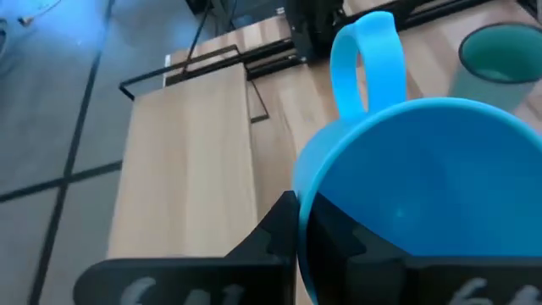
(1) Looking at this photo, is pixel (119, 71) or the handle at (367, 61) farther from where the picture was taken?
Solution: Looks like pixel (119, 71).
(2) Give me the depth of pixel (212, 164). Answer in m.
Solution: It's 0.352 m away.
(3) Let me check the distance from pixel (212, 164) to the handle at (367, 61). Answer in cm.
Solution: Estimated: 28.7 cm.
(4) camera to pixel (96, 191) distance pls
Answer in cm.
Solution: Looks like 171.9 cm.
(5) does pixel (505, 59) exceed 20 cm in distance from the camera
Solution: yep
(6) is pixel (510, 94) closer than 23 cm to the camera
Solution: nope
